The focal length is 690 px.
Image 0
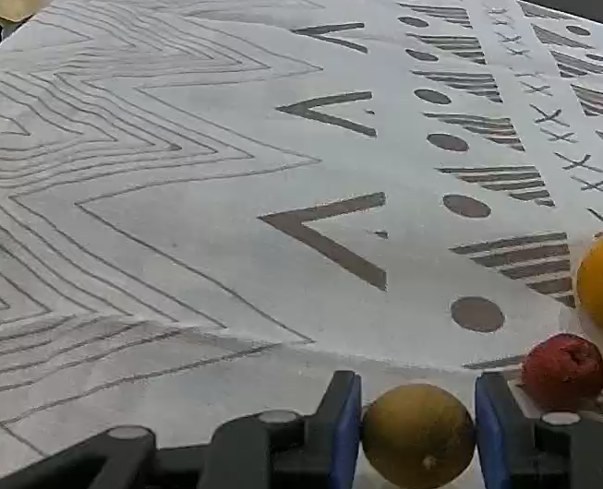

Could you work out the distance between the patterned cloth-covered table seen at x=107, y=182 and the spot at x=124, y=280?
approximately 50 millimetres
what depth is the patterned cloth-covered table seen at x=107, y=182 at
approximately 243 millimetres
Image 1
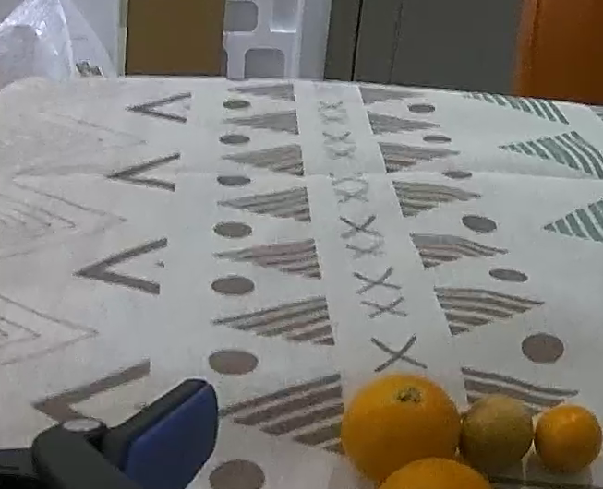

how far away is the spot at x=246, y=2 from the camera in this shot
approximately 1615 millimetres
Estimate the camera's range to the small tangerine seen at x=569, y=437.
approximately 222 millimetres
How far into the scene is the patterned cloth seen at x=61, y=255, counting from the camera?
approximately 317 millimetres
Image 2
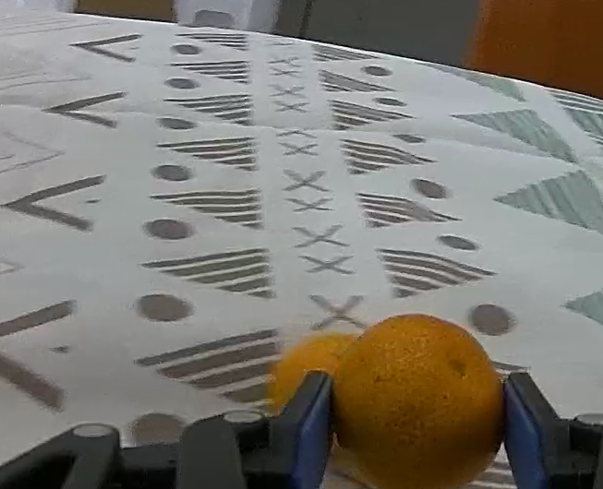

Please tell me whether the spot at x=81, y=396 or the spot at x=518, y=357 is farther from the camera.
the spot at x=518, y=357
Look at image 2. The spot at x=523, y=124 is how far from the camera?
approximately 421 millimetres
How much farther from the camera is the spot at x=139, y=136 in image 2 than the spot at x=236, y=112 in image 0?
45 millimetres
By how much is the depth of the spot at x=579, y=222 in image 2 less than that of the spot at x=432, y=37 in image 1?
1330 millimetres
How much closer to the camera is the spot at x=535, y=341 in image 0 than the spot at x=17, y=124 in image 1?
205 millimetres
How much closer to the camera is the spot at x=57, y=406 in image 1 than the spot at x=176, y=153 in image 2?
91 millimetres
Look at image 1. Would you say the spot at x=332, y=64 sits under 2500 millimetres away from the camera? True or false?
true
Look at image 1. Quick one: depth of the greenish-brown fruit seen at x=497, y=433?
approximately 223 millimetres
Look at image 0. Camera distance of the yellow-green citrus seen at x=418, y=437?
approximately 128 millimetres
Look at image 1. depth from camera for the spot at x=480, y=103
approximately 485 millimetres
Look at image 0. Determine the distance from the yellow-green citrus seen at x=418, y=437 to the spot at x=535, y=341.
approximately 107 millimetres
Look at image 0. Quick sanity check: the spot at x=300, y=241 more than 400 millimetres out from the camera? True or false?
false
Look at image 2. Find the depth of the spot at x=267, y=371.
approximately 231 millimetres
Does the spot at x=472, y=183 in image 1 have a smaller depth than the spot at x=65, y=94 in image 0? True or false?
false
